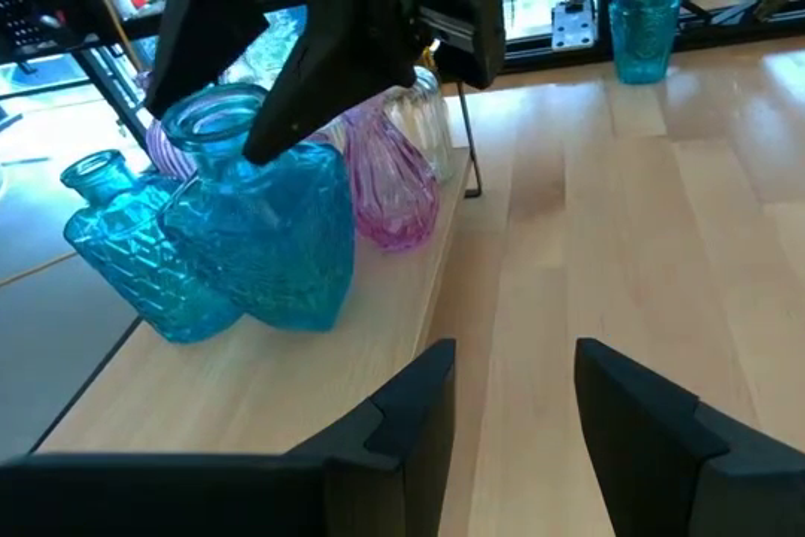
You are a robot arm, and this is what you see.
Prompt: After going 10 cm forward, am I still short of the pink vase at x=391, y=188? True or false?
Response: True

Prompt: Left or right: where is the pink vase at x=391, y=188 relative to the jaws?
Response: To grasp the pink vase at x=391, y=188, the jaws have to slide left.

